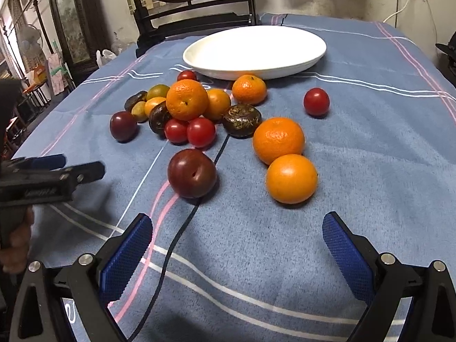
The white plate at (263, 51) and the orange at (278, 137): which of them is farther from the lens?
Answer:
white plate
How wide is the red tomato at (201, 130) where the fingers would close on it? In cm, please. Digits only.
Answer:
2.9
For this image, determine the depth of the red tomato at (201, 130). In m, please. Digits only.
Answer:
0.209
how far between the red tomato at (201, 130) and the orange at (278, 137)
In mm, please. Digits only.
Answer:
80
